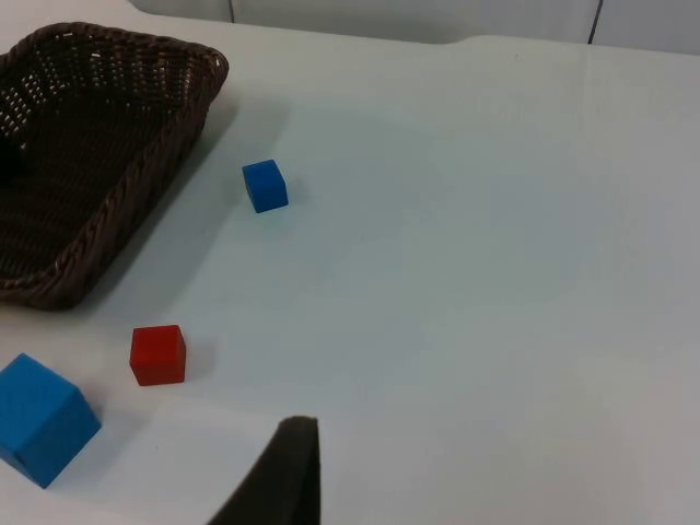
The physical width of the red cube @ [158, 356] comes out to 3.5 cm.
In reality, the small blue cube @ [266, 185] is 3.1 cm wide.
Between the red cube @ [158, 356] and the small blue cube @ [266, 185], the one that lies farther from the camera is the small blue cube.
